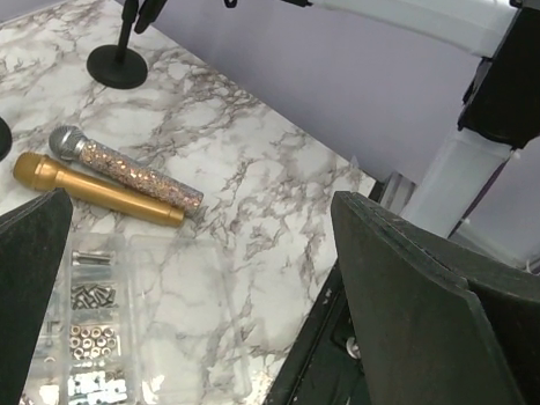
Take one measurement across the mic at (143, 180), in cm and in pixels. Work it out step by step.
Physical span ≈ 23.0 cm
Opposite edges: (51, 134), (196, 207)
Span in pixels = √((196 − 51)² + (207 − 134)²) = 162 px
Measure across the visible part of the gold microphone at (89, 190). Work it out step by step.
Physical span ≈ 23.2 cm
Opposite edges: (15, 163), (179, 224)
Span in pixels = √((179 − 15)² + (224 − 163)²) = 175 px
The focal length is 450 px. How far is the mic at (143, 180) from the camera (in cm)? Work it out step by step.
Distance from the camera = focal length × physical span / span in pixels = 450 × 23.0 / 162 = 63.9 cm
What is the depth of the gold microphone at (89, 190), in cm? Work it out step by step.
Distance from the camera = focal length × physical span / span in pixels = 450 × 23.2 / 175 = 59.7 cm
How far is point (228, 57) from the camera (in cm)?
95.3
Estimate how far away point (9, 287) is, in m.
0.106
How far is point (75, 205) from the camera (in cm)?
62.0
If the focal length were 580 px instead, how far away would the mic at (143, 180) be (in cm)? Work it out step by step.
Distance from the camera = focal length × physical span / span in pixels = 580 × 23.0 / 162 = 82.3 cm
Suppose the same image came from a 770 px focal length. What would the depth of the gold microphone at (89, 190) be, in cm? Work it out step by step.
Distance from the camera = focal length × physical span / span in pixels = 770 × 23.2 / 175 = 102.1 cm
